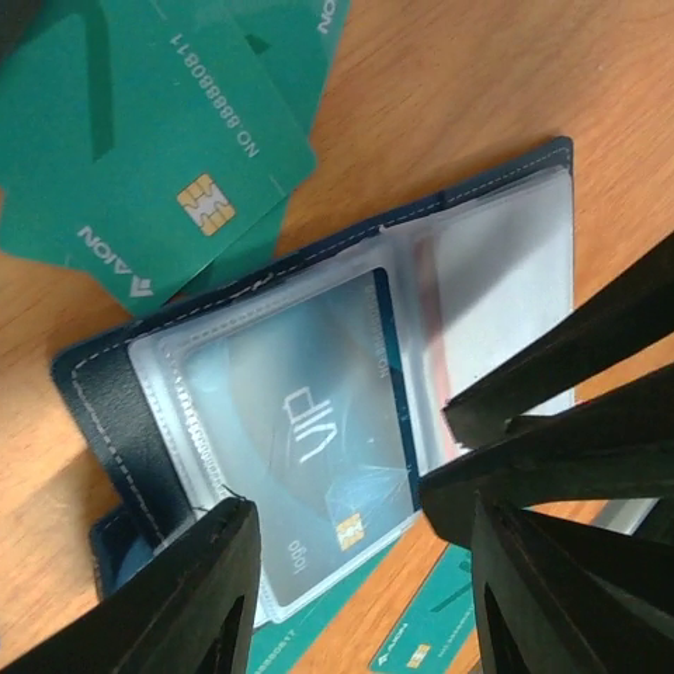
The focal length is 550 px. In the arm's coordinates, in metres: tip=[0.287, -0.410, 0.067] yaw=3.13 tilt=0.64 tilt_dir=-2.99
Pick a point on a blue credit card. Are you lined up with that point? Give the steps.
Blue credit card: at (299, 396)
Spot straight below the gripper: (252, 420)
Gap right in the image ≈ 0.013 m
Gap up in the image ≈ 0.003 m
Image right, in the arm's axes = (cos(yaw), sin(yaw)) = (cos(3.13), sin(3.13)) = (-1.000, 0.012)
Image up, in the arm's axes = (-sin(yaw), cos(yaw)) = (-0.012, -1.000)
Move = gap right × image right + gap up × image up = 0.013 × (-1.000, 0.012) + 0.003 × (-0.012, -1.000) = (-0.013, -0.003) m
New position = tip + move = (0.287, -0.410) + (-0.013, -0.003) = (0.274, -0.413) m
Length of the move = √((-0.013)² + (-0.003)²) = 0.013 m
Lined up (within 0.02 m)? 0.013 < 0.02, so yes
